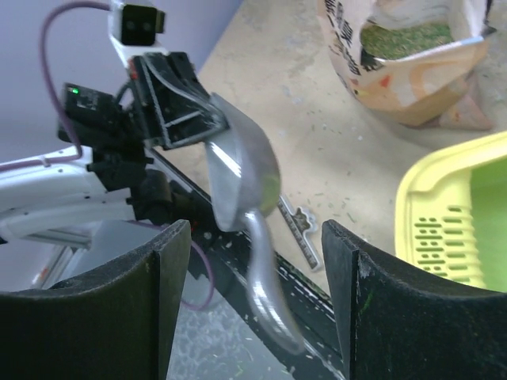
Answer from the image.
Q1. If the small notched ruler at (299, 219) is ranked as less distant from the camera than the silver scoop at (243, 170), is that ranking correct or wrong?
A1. Wrong

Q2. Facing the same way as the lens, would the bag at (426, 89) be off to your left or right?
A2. Right

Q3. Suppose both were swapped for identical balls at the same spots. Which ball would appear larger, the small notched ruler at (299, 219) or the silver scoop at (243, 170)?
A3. The silver scoop

